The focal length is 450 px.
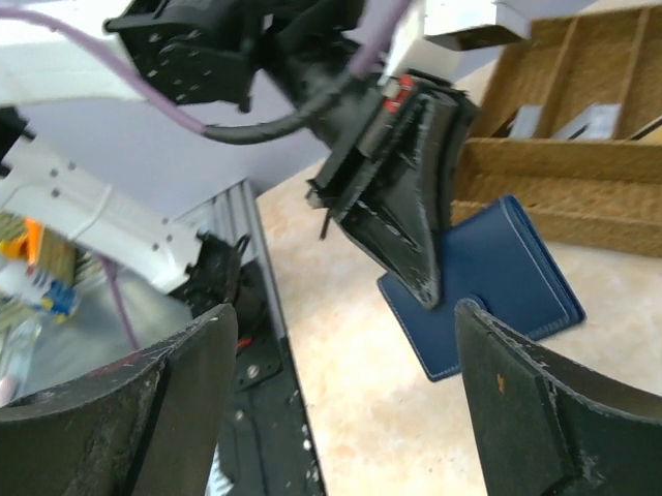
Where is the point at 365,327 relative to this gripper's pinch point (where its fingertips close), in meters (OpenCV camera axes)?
(0.037, 0.074, 0.393)

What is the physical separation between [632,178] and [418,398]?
1.125 ft

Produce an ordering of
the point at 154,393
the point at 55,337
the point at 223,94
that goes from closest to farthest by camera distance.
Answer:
1. the point at 154,393
2. the point at 223,94
3. the point at 55,337

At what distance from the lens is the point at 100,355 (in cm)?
72.2

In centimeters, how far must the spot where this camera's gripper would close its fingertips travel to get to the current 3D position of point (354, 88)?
16.3

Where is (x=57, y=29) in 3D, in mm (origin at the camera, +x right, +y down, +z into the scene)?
(-168, -135, 284)

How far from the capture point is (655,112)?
0.520 meters

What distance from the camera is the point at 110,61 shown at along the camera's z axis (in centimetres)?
28.3

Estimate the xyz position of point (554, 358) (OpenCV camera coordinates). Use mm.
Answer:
(50, 24, 96)

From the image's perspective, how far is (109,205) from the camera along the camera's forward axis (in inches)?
17.90

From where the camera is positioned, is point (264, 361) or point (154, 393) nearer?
point (154, 393)

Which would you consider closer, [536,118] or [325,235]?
[536,118]

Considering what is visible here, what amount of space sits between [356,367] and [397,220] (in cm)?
29.2

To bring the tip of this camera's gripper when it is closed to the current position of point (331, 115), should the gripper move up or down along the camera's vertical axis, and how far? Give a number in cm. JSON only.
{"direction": "up", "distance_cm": 10.1}

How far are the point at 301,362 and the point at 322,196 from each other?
33.2 cm

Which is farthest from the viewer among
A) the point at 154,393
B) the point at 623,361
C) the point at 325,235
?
the point at 325,235

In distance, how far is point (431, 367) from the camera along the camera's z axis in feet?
0.902

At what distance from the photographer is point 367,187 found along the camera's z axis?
26.5 centimetres

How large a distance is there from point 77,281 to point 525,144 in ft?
2.703

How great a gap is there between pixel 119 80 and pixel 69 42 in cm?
3.3

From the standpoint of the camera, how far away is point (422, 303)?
10.45 inches

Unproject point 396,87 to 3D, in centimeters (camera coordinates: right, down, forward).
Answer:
(3.4, -8.2, 22.8)

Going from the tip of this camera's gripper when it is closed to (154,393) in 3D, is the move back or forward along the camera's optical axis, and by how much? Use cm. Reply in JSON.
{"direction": "back", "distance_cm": 6.1}

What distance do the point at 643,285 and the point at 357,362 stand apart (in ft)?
1.018

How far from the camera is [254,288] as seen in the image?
654mm

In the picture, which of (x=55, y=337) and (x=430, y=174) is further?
(x=55, y=337)

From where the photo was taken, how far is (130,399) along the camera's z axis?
0.080 meters
